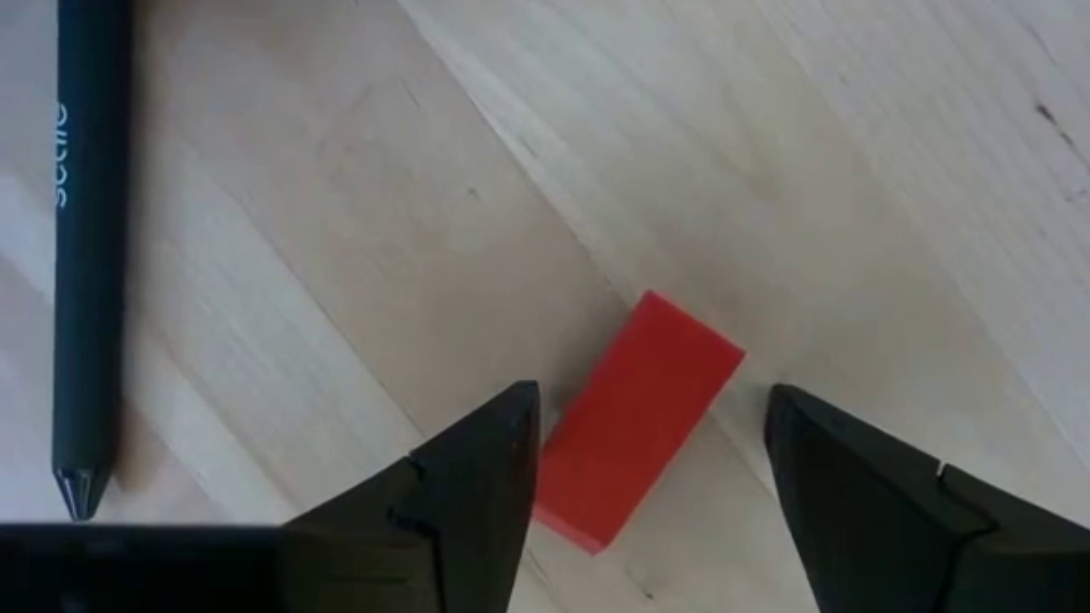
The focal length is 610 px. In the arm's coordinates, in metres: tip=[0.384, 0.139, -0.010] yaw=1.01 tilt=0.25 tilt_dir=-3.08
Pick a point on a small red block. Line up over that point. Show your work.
Small red block: at (634, 420)
Spot straight below the gripper: (657, 409)
Gap right in the image ≈ -0.004 m
Gap up in the image ≈ 0.000 m
Image right, in the arm's axes = (cos(yaw), sin(yaw)) = (cos(1.01), sin(1.01)) = (0.532, 0.847)
Image up, in the arm's axes = (-sin(yaw), cos(yaw)) = (-0.847, 0.532)
Move = gap right × image right + gap up × image up = -0.004 × (0.532, 0.847) + 0.000 × (-0.847, 0.532) = (-0.002, -0.003) m
Goal = tip + move = (0.384, 0.139) + (-0.002, -0.003) = (0.382, 0.136) m
Length of the move = √((-0.002)² + (-0.003)²) = 0.004 m
Lined up already (within 0.02 m)? 0.004 < 0.02, so yes
